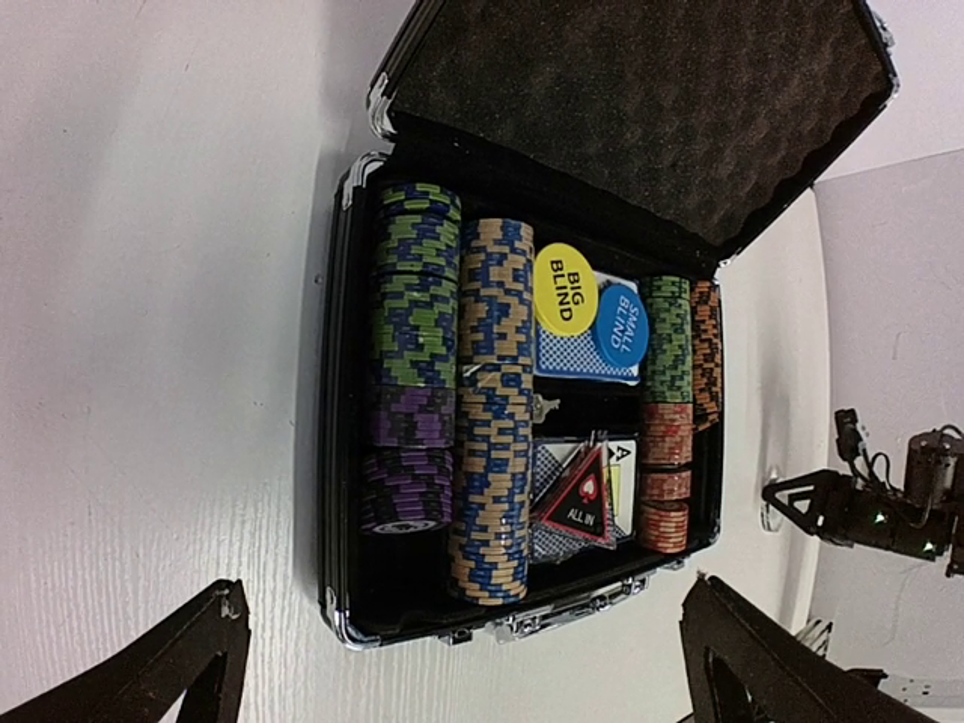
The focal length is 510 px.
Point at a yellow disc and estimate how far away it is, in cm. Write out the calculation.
Location: (567, 292)
Edge pixels: (566, 244), (566, 336)
Size in the image = 336 - 244 = 92 px
True size: about 5.0 cm
Depth = focal length * true size / size in the image = 510 * 5.0 / 92 = 27.7 cm
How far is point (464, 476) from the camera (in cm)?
21.8
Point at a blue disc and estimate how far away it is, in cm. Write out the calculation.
Location: (621, 330)
Edge pixels: (620, 285), (620, 366)
Size in the image = 366 - 285 = 81 px
True size: about 4.8 cm
Depth = focal length * true size / size in the image = 510 * 4.8 / 81 = 30.2 cm
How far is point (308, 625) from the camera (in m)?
0.20
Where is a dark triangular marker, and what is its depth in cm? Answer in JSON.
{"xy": [577, 508], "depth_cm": 25.7}
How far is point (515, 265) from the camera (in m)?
0.23
